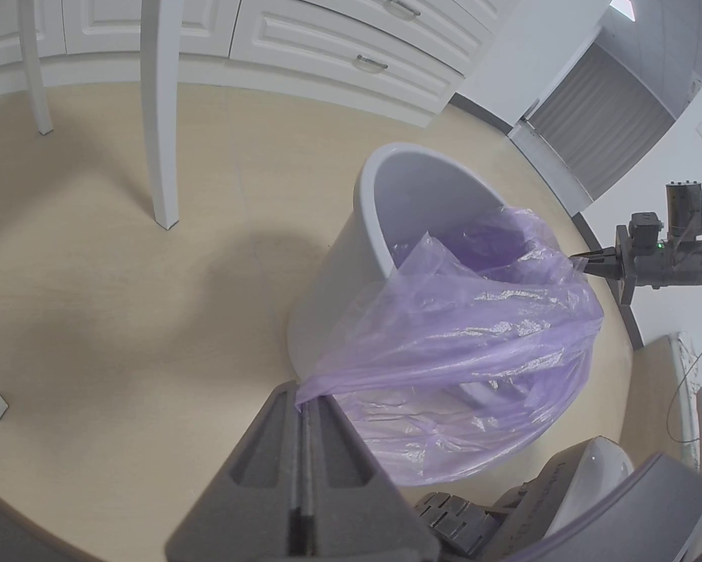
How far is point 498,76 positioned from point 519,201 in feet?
3.504

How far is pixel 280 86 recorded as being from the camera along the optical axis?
59.2 cm

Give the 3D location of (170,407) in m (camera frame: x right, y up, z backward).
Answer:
(-0.188, -0.145, -0.228)

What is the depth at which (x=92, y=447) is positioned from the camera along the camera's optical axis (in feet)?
0.525

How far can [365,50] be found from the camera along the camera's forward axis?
56.5cm

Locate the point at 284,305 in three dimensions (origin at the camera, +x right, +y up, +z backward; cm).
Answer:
(-9.1, -3.4, -35.1)

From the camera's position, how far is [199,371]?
261 millimetres

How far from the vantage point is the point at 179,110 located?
41.6cm

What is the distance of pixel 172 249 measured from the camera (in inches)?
11.84

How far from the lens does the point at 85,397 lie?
0.178 meters

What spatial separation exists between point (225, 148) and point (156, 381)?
0.426 m

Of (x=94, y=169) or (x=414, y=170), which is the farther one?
(x=94, y=169)

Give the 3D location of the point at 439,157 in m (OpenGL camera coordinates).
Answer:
(0.090, 0.117, -0.236)

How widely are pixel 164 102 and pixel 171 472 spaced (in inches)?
14.54

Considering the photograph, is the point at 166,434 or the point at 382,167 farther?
the point at 166,434

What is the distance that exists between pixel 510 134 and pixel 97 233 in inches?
114.95

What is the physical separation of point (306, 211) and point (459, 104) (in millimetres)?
1793

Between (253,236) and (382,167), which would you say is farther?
(253,236)

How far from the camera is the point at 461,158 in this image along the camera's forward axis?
1001 mm

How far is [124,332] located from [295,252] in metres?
0.266

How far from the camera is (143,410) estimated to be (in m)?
0.210
